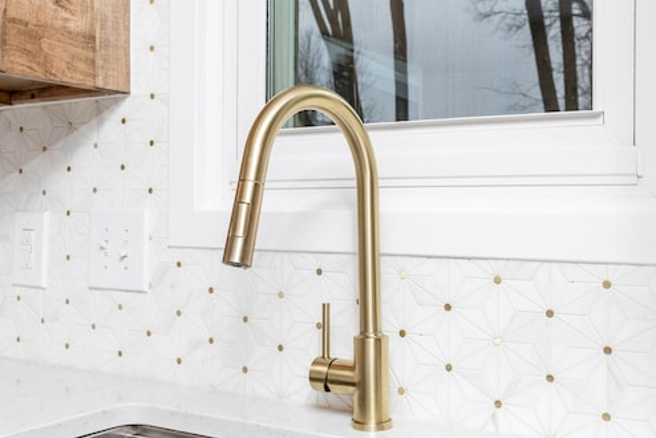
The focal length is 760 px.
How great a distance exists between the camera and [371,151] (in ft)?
2.98

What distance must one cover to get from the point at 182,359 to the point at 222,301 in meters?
0.12

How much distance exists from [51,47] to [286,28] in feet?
1.12

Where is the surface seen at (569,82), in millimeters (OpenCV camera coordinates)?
(291, -165, 914)

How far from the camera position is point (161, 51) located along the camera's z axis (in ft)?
3.90

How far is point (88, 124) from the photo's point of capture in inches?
49.9

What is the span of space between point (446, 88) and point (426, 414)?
0.42m

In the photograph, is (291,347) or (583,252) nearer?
(583,252)

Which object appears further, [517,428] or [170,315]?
[170,315]

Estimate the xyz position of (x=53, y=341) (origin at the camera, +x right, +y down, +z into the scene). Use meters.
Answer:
(-0.47, 0.21, 1.32)

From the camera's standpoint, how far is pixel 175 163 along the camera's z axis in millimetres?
1155

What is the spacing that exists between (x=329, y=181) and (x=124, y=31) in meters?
0.44

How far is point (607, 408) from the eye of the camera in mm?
837

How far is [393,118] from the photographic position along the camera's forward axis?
1.03 metres

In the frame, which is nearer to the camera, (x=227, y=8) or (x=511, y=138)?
(x=511, y=138)

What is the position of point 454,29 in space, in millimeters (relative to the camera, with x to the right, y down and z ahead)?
(165, -246, 988)

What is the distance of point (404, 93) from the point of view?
102 centimetres

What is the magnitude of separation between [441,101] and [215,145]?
36 cm

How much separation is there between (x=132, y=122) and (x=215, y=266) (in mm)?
281

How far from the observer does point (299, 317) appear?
1042mm

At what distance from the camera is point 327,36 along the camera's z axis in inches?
43.1
